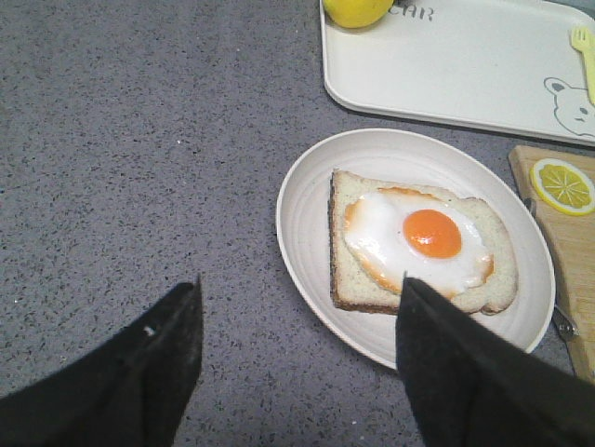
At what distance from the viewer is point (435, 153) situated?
1.243ft

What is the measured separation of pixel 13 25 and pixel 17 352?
0.290 meters

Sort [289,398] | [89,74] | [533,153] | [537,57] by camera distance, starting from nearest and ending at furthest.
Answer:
[289,398] → [89,74] → [533,153] → [537,57]

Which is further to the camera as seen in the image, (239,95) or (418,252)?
(239,95)

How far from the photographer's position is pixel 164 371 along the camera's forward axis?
8.7 centimetres

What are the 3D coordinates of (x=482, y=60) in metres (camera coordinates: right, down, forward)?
(0.207, -0.160, 0.516)

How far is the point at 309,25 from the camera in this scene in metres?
0.484

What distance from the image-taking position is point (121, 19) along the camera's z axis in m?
0.427

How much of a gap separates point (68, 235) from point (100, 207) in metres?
0.027

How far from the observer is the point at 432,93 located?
18.12 inches

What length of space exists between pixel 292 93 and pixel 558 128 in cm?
27.7

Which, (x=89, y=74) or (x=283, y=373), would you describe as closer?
(x=283, y=373)

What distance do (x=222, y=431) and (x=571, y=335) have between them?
0.239 m

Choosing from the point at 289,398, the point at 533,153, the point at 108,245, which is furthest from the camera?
the point at 533,153

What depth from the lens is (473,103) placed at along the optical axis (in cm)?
46.5

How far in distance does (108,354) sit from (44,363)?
0.671 ft

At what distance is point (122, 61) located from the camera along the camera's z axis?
0.394 meters

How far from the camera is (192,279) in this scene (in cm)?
29.0

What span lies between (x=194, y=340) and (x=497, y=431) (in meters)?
0.064

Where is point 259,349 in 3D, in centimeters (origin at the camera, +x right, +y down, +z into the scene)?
(-2.3, 8.7, 27.3)

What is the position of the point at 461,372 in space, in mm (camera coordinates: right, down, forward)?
(29, 31, 82)

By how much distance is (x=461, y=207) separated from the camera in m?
0.346

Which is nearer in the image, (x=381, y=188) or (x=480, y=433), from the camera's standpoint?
(x=480, y=433)
